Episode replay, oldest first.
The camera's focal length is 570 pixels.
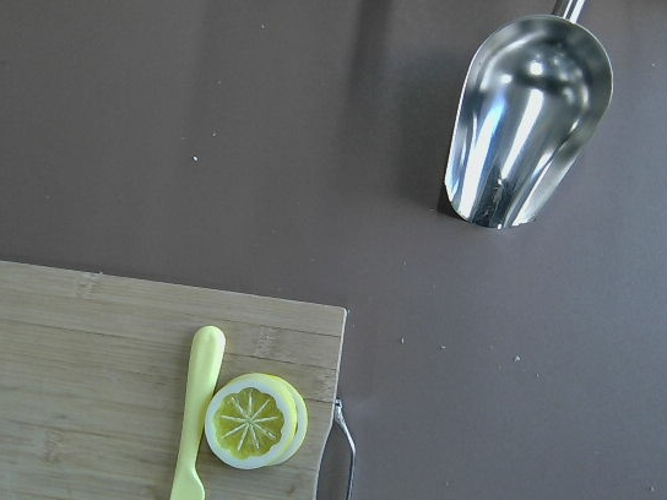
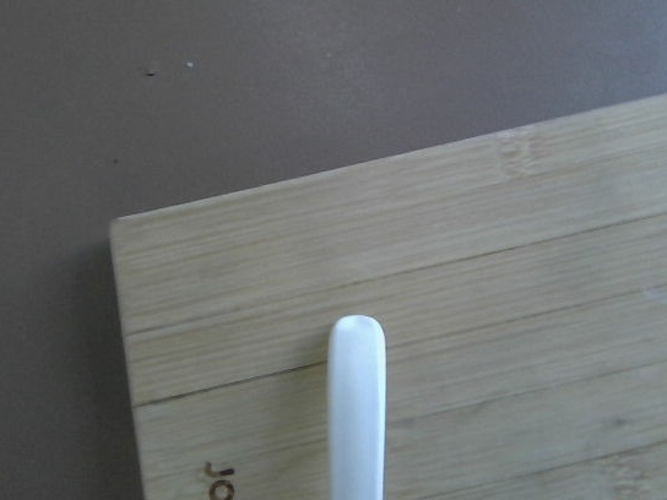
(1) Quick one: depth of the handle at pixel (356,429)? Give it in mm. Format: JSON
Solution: {"answer_mm": 160}
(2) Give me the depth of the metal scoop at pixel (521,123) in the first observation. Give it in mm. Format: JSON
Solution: {"answer_mm": 406}
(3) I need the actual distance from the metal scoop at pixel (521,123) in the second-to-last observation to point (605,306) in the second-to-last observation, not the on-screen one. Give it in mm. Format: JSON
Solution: {"answer_mm": 144}
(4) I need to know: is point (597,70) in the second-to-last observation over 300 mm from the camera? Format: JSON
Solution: {"answer": true}
